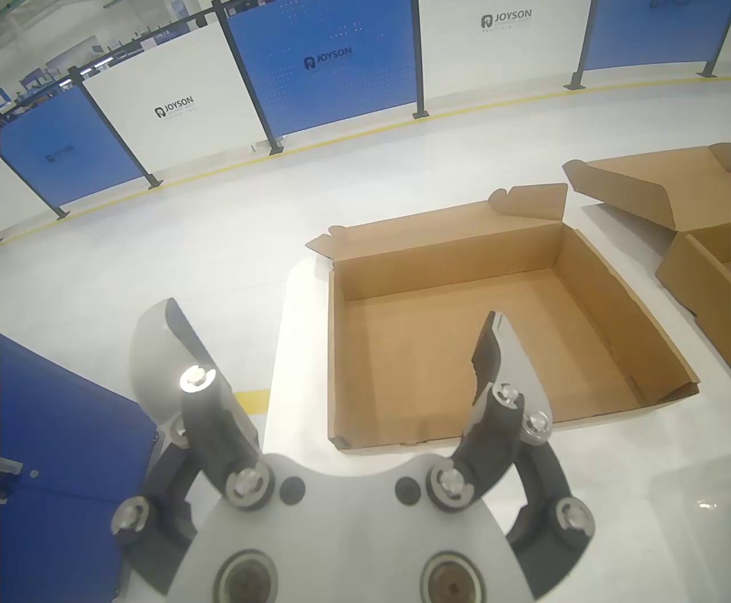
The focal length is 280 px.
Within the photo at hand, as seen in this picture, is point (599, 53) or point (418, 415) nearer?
point (418, 415)

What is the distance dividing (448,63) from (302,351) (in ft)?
9.973

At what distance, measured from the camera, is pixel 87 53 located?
217.4 cm

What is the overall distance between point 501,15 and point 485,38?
0.192 meters

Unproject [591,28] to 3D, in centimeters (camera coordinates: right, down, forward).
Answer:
(203.2, -233.1, 200.8)

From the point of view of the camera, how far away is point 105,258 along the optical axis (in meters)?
2.178

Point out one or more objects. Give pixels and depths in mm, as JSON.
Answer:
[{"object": "blue panel", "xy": [58, 429], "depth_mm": 696}]

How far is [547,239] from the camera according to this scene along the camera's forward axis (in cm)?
35.4

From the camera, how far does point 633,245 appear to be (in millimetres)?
373

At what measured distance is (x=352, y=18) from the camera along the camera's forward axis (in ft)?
6.616

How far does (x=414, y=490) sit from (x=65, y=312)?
270.8 centimetres

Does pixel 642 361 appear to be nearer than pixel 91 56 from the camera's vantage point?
Yes

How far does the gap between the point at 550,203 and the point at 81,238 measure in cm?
373.9

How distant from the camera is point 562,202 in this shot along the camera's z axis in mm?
349

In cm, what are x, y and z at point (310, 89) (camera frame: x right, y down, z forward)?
(-39.5, -193.6, 242.0)

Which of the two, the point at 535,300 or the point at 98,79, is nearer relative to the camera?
the point at 535,300

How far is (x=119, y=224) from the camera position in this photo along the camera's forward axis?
2.556 meters

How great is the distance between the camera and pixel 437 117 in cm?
253.8
